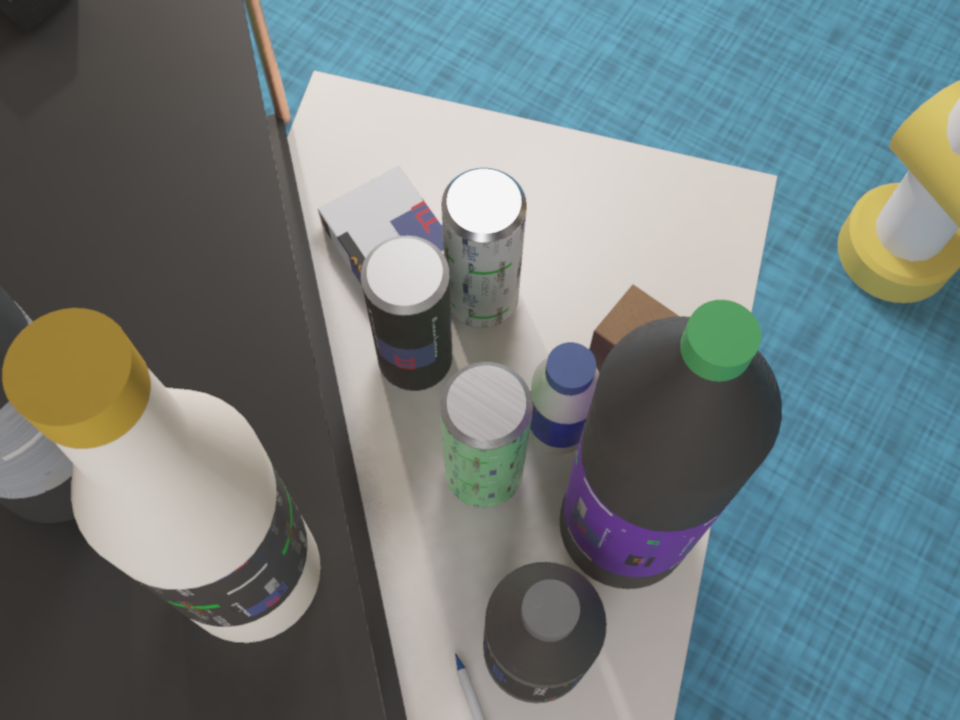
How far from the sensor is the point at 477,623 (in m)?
0.706

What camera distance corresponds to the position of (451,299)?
76.5cm

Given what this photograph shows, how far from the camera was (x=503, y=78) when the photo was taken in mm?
871

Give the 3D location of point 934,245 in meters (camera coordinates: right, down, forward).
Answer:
(0.311, -0.078, 0.751)

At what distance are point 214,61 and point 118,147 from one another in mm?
69

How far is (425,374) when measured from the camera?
73.8cm

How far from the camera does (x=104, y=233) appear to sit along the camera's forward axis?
53.4 centimetres

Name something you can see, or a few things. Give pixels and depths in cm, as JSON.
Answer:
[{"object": "bottle", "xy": [542, 631], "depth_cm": 56.3}]

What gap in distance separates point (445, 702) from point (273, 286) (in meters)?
0.308

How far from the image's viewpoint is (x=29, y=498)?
1.456ft

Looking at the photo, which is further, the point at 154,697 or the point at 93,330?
the point at 154,697

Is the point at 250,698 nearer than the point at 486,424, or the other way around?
the point at 250,698

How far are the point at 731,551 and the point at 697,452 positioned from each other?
10.41 inches

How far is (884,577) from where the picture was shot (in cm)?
72.0

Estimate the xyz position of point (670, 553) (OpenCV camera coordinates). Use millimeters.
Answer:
(108, 110, 625)

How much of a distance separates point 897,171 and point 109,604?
655 mm

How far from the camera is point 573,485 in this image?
63.3cm
